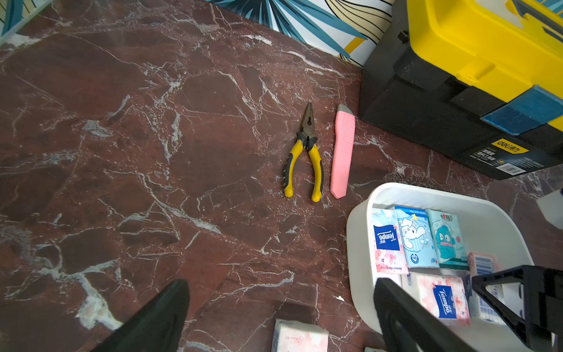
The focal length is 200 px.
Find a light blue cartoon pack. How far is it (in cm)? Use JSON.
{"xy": [421, 255], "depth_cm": 25.4}
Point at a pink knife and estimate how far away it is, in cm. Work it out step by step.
Pixel: (344, 125)
Edge pixels: (339, 198), (346, 106)
Size in the image = √((346 - 339)² + (198 - 106)²) = 92 px
True size ≈ 15.3 cm
Depth = focal length · true size / size in the image = 200 · 15.3 / 92 = 33.3 cm
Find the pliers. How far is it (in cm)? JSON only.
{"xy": [308, 138], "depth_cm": 30.0}
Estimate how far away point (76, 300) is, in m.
0.178
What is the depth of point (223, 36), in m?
0.343
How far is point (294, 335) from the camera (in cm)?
18.8
